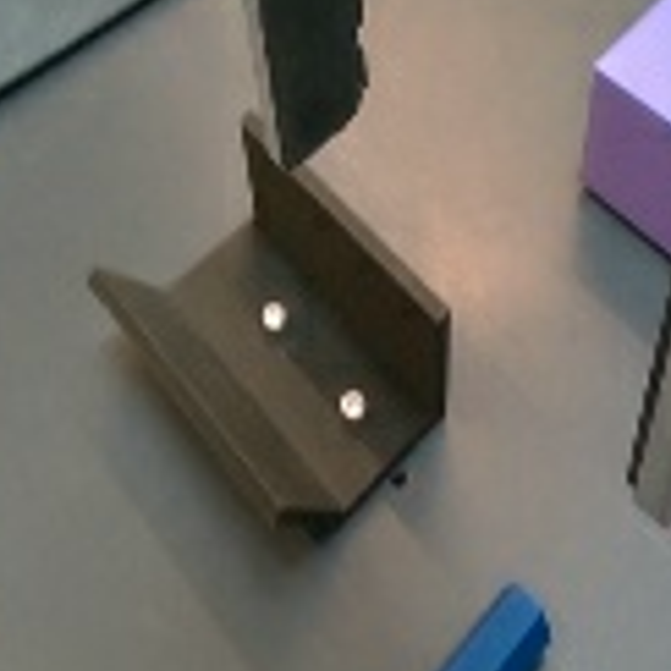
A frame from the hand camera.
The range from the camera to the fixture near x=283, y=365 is 36.6 centimetres.
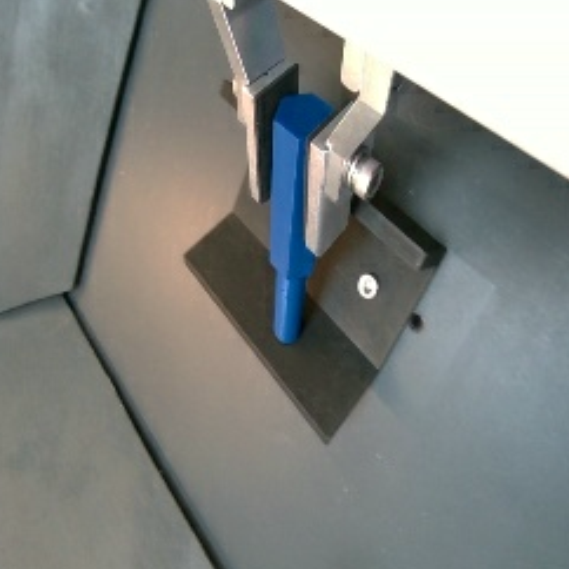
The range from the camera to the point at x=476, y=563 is 18.1 centimetres.
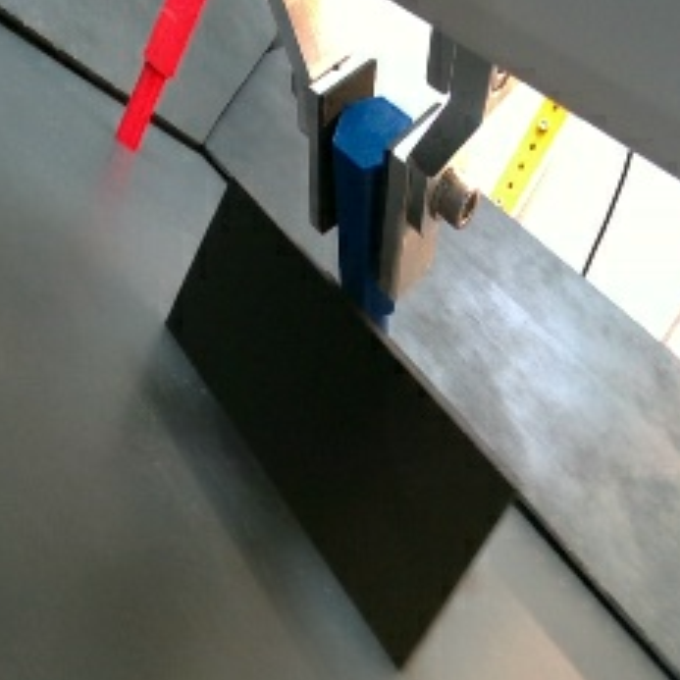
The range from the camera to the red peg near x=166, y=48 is 29.5 centimetres.
